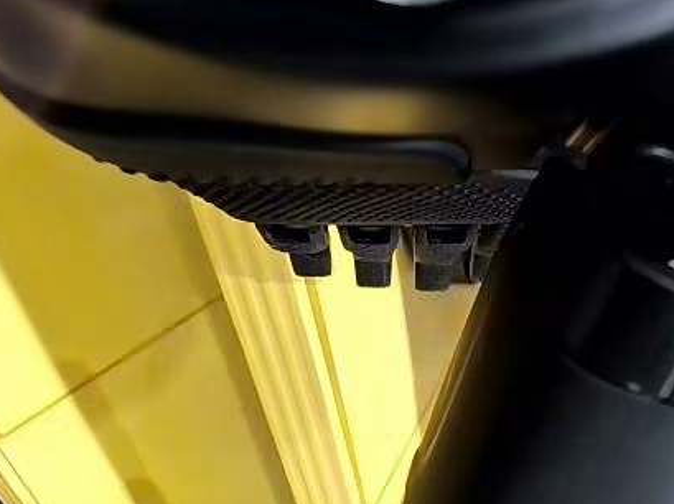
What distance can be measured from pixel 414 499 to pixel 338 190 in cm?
5.2

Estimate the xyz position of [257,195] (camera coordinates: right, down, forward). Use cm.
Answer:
(-1.4, -1.0, 9.5)

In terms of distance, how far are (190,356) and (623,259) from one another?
70.9 centimetres

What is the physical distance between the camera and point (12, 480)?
524mm

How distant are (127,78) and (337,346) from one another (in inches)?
9.70

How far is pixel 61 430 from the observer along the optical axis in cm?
56.4

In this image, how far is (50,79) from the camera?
6.2cm

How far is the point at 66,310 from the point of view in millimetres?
572

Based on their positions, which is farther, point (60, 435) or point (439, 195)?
point (60, 435)

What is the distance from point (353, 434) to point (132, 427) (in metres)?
0.42

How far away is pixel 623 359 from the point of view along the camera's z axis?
0.162ft

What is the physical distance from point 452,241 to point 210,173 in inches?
2.83

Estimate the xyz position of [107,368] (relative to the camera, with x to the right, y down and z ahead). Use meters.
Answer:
(-0.261, 0.137, 0.608)

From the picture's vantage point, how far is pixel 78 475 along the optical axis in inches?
22.77

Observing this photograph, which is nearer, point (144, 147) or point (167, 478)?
point (144, 147)

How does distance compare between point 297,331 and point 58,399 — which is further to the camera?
point 58,399

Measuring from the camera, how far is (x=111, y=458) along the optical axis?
60.9cm

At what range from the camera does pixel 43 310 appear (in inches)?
21.82

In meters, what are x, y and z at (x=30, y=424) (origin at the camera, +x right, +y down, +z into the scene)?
(-0.308, 0.177, 0.538)

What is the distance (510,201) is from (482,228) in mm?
31

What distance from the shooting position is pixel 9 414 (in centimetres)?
52.5

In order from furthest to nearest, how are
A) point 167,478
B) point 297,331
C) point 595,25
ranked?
point 167,478 → point 297,331 → point 595,25

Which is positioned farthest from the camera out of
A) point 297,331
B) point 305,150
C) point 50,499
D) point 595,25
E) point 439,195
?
point 50,499
